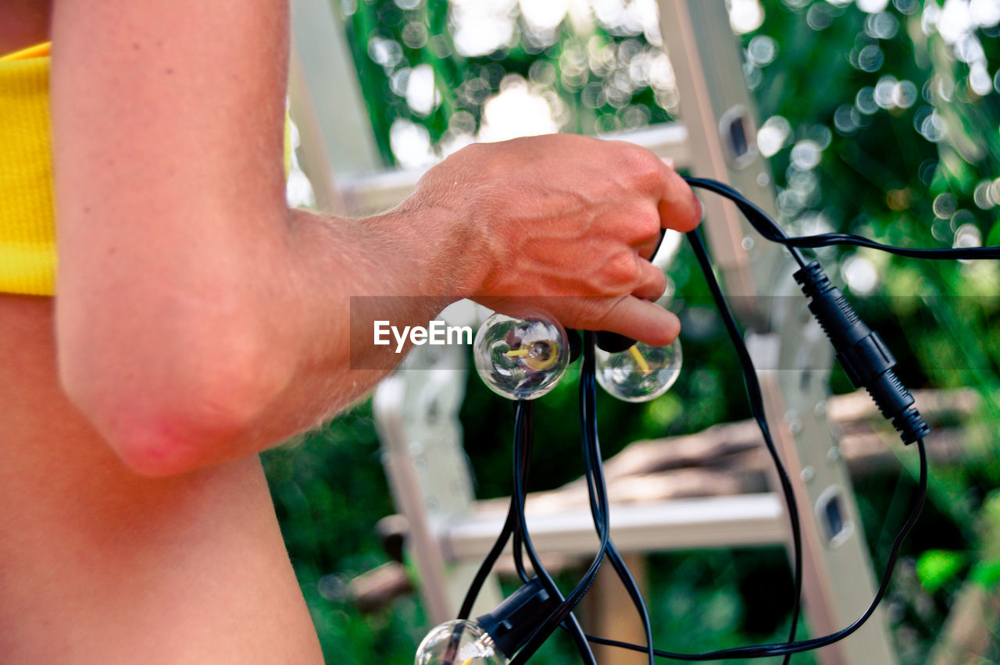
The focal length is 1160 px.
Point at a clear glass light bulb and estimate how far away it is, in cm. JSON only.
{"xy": [521, 354], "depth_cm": 55.9}
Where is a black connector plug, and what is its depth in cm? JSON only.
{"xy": [862, 353], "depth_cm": 56.5}
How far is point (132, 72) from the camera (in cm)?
42.1
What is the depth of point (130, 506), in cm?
52.2
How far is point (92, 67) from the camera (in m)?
0.423
